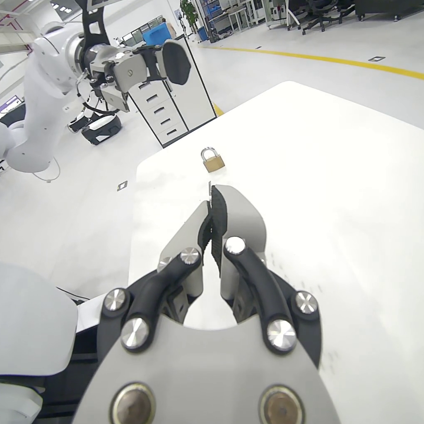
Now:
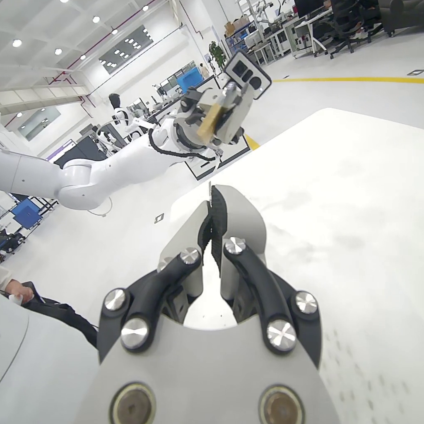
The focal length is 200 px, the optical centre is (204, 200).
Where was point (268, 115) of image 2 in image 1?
[236, 86]
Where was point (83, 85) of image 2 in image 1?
[30, 32]
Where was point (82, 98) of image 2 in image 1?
[29, 47]
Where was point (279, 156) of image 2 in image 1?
[242, 121]
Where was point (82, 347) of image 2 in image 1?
[53, 293]
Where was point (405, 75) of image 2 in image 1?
[367, 60]
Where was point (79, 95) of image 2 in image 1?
[25, 44]
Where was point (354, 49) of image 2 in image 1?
[325, 28]
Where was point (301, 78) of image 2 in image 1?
[270, 50]
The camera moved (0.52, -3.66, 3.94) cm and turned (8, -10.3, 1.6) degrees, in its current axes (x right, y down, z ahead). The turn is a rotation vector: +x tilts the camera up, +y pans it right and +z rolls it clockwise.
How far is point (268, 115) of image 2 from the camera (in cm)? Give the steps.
Same point in image 1: (236, 86)
Lens distortion: small
With the camera's turn undone = (236, 86) rotated by (-8, 10.3, -1.6) degrees = (268, 115)
Disparity in x = 268 − 268 = 0 px, too small to triangulate
Depth ≈ 283.9 cm
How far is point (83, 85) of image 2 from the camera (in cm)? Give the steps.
Same point in image 1: (30, 32)
Lens distortion: too large to triangulate
Depth ≈ 546.5 cm
